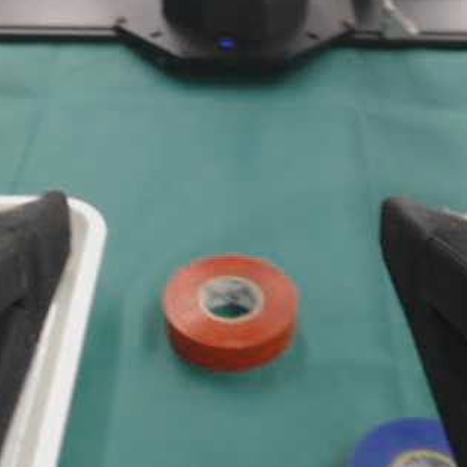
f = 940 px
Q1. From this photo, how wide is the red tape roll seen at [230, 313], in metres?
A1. The real-world width of the red tape roll seen at [230, 313] is close to 0.072 m.

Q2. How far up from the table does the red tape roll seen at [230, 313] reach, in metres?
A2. The red tape roll seen at [230, 313] rises 0.019 m from the table.

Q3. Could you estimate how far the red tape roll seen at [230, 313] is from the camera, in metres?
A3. The distance from the camera to the red tape roll seen at [230, 313] is 0.542 m.

